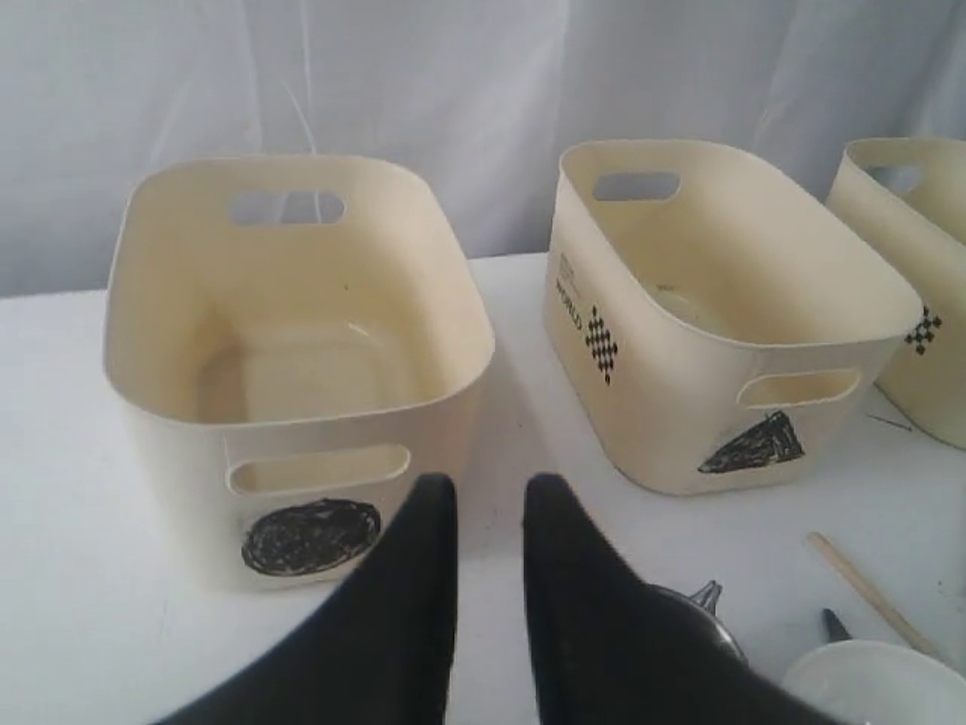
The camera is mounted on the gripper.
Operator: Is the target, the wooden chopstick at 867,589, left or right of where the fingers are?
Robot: right
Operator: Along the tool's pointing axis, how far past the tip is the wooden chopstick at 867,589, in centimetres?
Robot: 26.0 centimetres
